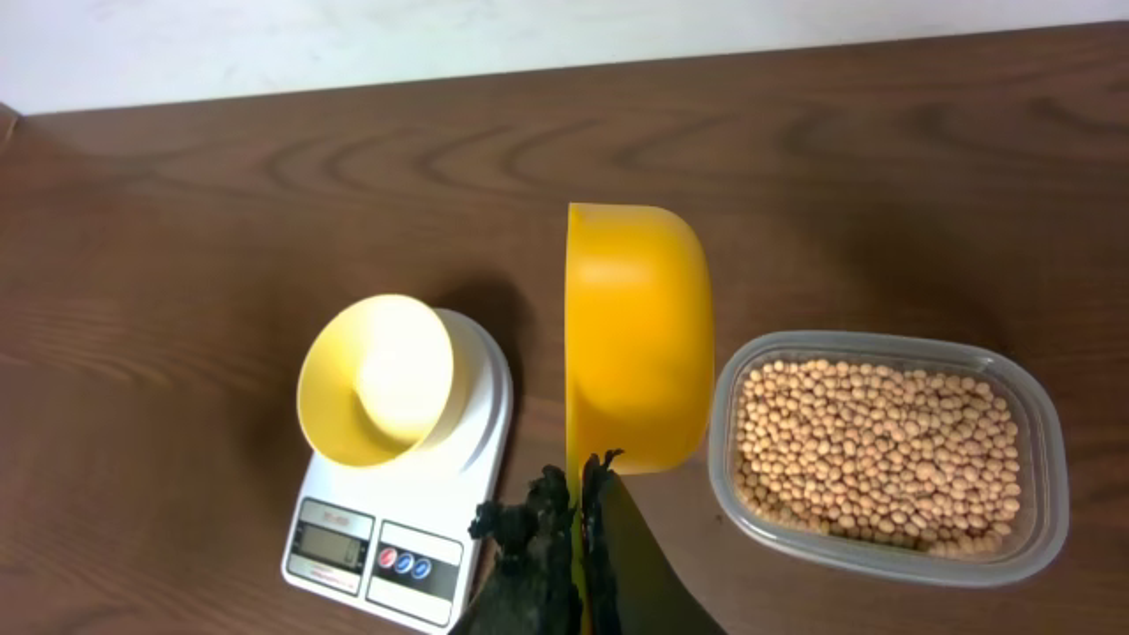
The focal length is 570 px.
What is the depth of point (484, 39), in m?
0.530
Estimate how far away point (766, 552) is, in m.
0.350
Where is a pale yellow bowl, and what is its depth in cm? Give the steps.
Position in the image: (381, 381)
Edge pixels: (349, 307), (405, 456)
Size in the image = √((405 − 349)² + (456 − 307)²) = 159 px
Actual size ≈ 11.2 cm
Depth = focal length × actual size ÷ size in the image = 570 × 11.2 ÷ 159 = 40.2 cm
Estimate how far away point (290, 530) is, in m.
0.452
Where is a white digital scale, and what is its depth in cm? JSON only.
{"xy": [381, 549], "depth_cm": 40.3}
